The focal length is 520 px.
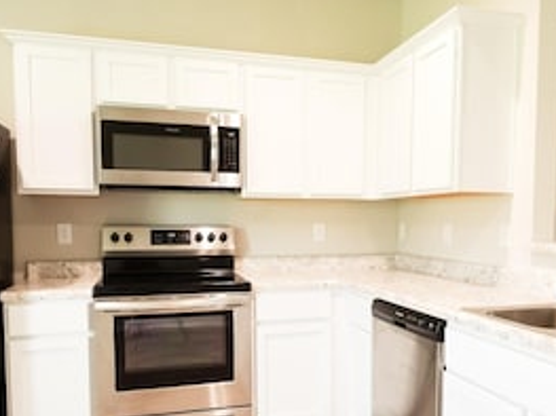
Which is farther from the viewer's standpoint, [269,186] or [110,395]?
[269,186]

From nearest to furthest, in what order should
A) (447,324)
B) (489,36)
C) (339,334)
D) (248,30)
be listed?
(447,324) → (489,36) → (339,334) → (248,30)

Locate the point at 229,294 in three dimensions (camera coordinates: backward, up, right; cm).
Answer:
(-271, -46, -24)

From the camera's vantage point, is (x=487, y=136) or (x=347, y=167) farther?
(x=347, y=167)

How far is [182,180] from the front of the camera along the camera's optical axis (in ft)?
9.78

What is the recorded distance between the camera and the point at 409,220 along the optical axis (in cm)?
358

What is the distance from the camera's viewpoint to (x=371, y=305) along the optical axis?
2593 mm

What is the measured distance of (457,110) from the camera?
96.4 inches

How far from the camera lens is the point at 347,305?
2883 millimetres

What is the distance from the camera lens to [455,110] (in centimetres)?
246

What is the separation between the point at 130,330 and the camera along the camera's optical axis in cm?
259

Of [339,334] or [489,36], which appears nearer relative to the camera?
[489,36]

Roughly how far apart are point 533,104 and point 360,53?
1557mm

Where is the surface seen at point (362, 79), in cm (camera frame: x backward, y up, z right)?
(-337, 79, 55)

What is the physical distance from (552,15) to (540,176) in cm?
74

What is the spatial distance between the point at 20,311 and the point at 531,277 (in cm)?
241

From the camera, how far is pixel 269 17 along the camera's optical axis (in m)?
3.58

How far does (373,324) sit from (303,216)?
1180mm

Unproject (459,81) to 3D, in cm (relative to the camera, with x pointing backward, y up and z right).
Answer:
(-244, 57, 85)

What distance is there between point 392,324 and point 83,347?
4.93ft

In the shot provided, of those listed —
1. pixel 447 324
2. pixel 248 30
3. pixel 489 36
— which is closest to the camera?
pixel 447 324

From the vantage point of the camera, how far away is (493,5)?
2.74 metres

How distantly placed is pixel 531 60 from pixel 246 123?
5.10ft
